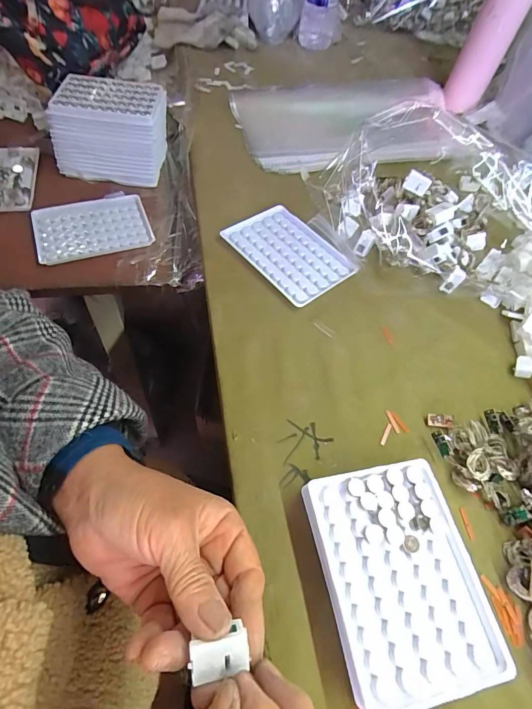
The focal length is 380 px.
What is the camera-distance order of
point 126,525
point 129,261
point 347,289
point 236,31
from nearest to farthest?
point 126,525, point 347,289, point 129,261, point 236,31

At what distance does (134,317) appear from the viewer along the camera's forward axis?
1.02m

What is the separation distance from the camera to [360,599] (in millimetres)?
236

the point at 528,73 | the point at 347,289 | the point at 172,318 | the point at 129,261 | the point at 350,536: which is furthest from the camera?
the point at 172,318

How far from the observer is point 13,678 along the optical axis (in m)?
0.17

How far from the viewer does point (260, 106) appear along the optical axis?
0.57 metres

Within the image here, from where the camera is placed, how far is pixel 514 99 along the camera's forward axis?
581mm

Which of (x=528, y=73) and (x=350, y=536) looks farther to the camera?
(x=528, y=73)

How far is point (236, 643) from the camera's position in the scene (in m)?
0.18

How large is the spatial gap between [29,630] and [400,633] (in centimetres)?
20.3

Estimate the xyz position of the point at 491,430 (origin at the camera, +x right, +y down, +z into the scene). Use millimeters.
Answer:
(195, 66, 330)

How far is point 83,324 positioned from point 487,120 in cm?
71.9

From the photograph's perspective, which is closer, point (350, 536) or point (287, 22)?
point (350, 536)

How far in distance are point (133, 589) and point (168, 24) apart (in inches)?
37.16

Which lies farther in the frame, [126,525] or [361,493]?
[361,493]

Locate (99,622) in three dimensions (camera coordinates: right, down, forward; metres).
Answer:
(-0.123, 0.199, 0.282)

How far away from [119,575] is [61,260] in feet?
1.16

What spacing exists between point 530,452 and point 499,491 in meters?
0.04

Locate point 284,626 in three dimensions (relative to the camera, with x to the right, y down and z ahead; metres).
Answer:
(0.012, 0.172, 0.242)

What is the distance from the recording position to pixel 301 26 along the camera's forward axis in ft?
2.38

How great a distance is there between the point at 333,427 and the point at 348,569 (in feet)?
0.36

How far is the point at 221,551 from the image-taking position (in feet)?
0.73

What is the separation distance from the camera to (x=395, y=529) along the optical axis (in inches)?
10.09
